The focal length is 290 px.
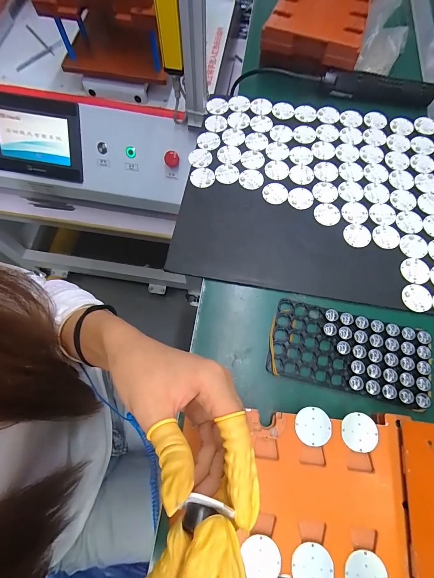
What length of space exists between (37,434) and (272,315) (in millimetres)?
304

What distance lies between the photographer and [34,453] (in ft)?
0.973

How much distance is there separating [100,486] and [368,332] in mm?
458

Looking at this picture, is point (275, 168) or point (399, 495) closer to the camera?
point (399, 495)

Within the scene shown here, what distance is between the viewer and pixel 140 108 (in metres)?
0.568

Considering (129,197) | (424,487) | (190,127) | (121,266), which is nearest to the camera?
(424,487)

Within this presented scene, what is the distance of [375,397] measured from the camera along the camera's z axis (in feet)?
1.155

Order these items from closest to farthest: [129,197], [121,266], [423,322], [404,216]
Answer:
1. [423,322]
2. [404,216]
3. [129,197]
4. [121,266]

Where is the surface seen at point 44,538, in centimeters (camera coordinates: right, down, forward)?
(-16.5, 23.9, 26.6)

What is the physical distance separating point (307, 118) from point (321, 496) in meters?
0.565

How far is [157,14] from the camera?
17.13 inches

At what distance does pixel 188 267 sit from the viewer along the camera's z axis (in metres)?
0.405

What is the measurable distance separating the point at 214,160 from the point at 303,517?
0.493 m

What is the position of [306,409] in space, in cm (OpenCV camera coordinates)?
(10.0, 13.6, 31.7)

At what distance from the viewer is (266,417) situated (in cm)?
33.9

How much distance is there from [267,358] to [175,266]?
0.178 m

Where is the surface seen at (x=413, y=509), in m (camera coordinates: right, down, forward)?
(0.190, 0.215, 0.270)

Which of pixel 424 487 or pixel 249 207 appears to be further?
pixel 249 207

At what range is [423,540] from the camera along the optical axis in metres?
0.257

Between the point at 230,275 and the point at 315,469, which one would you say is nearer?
the point at 315,469

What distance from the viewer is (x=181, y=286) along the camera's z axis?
1.053 meters

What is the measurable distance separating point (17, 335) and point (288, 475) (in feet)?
0.949

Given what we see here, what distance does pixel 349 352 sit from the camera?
0.360m
